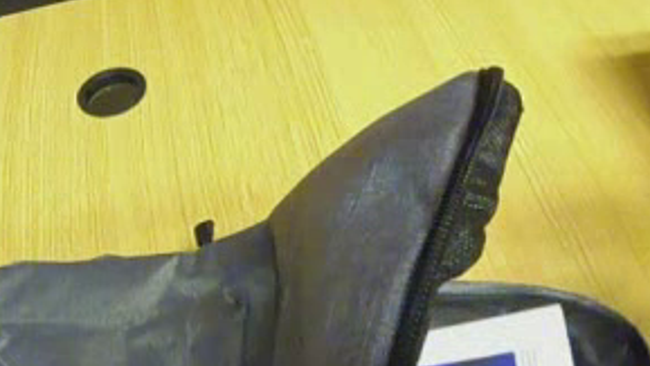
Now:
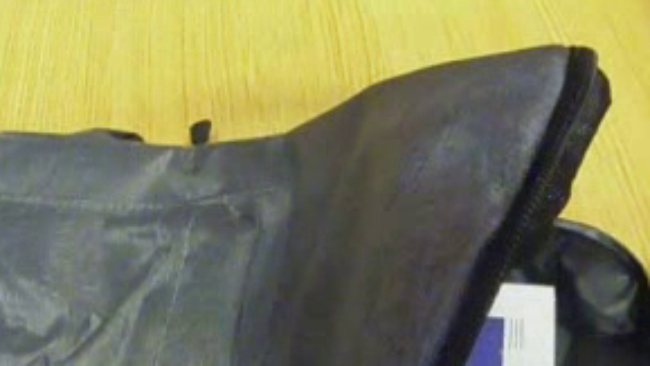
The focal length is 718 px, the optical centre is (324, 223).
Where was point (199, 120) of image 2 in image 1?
[195, 227]
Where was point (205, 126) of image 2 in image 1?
[201, 230]
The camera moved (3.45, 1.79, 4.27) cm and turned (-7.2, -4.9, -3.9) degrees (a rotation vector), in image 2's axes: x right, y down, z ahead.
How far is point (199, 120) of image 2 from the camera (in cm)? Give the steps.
Match in image 1: (195, 227)
Lens distortion: too large to triangulate
Depth by eye ≈ 41.4 cm
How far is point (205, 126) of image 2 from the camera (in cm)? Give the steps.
Match in image 1: (201, 230)
Lens distortion: too large to triangulate
Depth by eye ≈ 40.9 cm
